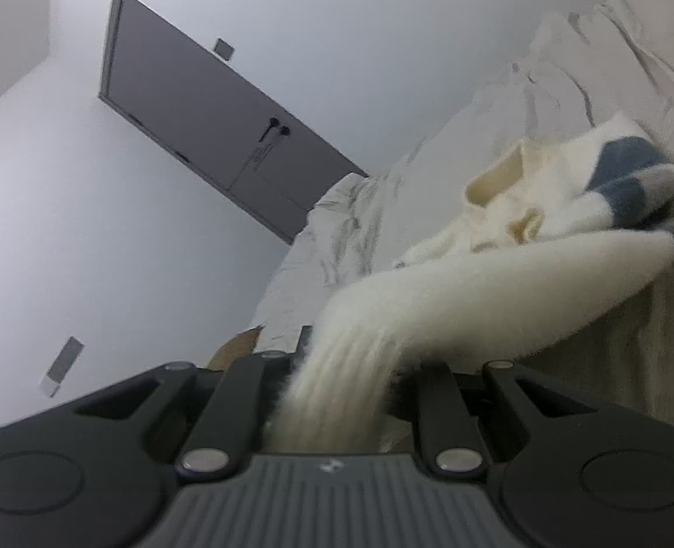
Input: Distance of the grey door seen at (209, 128) from the lens? No need to be exact.
Output: Its depth is about 2.1 m.
Input: The spot at (154, 17) nearer to the lens than the spot at (157, 263)? Yes or no?
Output: yes
Input: Work out whether the spot at (394, 138) or the spot at (79, 76) is the more distant one.
Output: Farther: the spot at (79, 76)
Input: Can you estimate how far the spot at (154, 17) is from the grey door seen at (209, 128)? No need to be exact.
Output: It comes to 0.7 m.
Input: What's the depth of the spot at (287, 26) in this frame? No need to be exact.
Output: Close to 1.5 m.
Input: Can you estimate how far the spot at (105, 171) is from the spot at (394, 138)? No need to be exact.
Output: About 1.7 m, straight-line.
